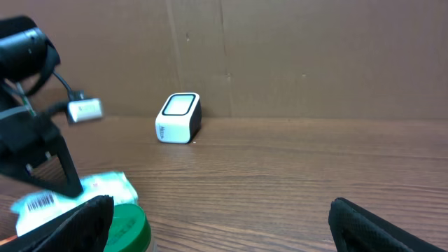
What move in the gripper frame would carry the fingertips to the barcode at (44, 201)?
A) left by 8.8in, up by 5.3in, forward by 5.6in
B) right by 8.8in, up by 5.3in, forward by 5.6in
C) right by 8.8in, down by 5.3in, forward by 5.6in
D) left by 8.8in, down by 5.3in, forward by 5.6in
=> D
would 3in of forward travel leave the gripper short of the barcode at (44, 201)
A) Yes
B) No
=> A
